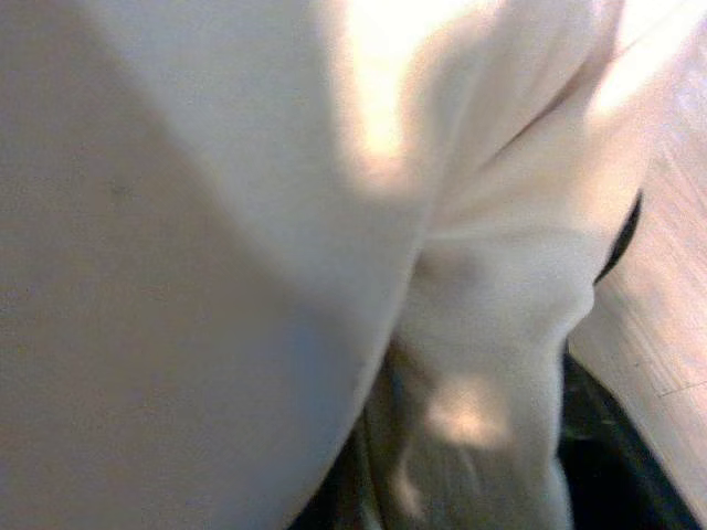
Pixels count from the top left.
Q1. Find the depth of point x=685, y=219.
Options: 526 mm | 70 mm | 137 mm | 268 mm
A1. 526 mm

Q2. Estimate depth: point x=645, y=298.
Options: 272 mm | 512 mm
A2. 512 mm

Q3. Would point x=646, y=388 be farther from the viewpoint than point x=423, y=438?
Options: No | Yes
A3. Yes

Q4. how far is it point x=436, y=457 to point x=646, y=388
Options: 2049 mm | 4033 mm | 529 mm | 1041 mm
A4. 529 mm

